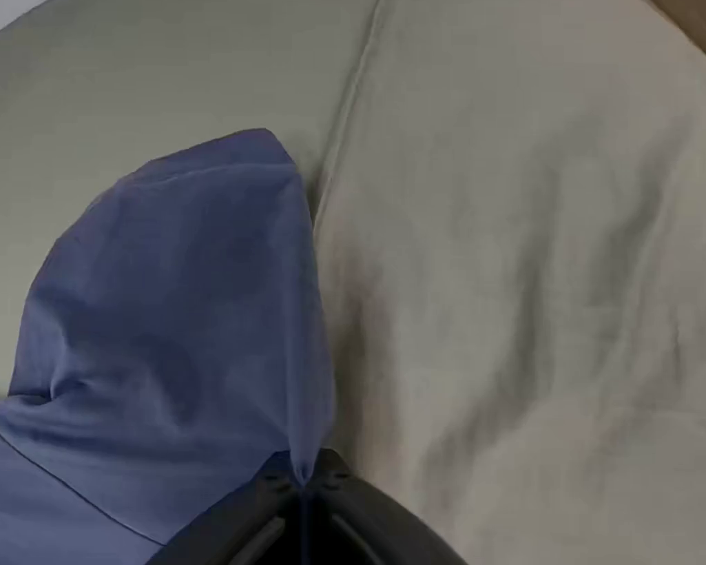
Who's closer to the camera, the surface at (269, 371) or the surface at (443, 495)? surface at (443, 495)
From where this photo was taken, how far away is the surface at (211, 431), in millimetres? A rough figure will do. 132
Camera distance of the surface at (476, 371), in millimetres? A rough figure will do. 137
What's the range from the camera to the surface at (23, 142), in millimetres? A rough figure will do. 235
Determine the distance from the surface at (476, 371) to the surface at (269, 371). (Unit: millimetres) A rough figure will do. 76
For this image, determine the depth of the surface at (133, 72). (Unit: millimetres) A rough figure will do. 253
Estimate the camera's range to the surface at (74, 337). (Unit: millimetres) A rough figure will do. 142
